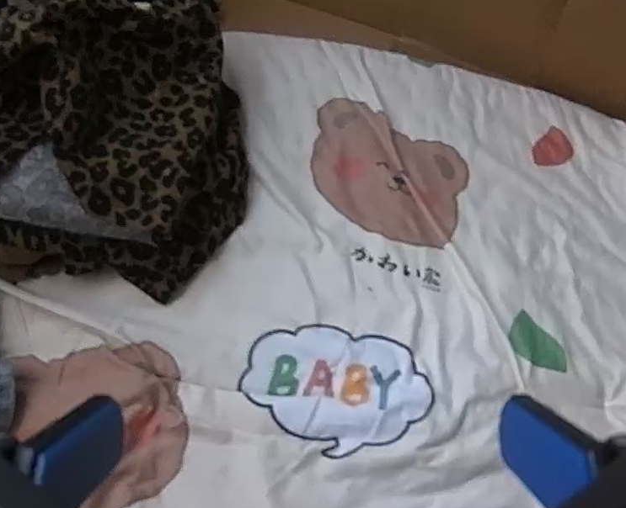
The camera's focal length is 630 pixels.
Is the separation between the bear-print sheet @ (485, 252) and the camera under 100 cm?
yes
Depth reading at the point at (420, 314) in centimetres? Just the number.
62.1
